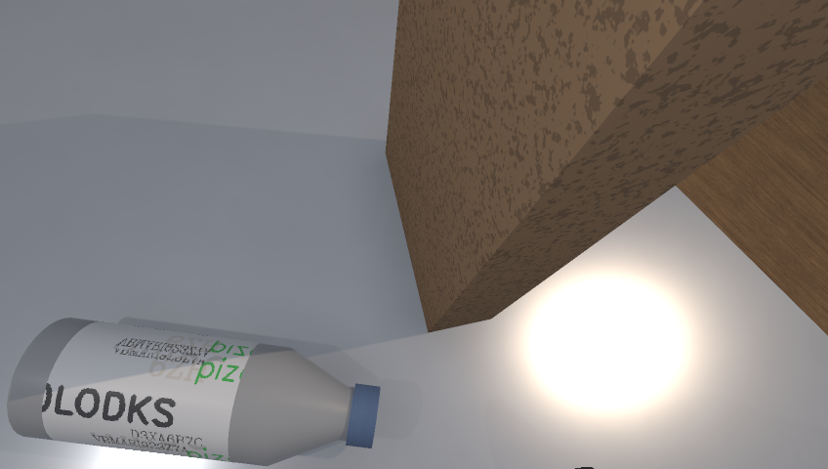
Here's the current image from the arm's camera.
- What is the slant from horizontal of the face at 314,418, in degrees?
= 29
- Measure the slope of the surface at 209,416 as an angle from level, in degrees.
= 18
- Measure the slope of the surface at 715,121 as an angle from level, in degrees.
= 90
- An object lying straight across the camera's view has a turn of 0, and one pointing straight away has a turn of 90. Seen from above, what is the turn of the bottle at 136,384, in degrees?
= 7
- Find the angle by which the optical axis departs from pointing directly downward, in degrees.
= 22
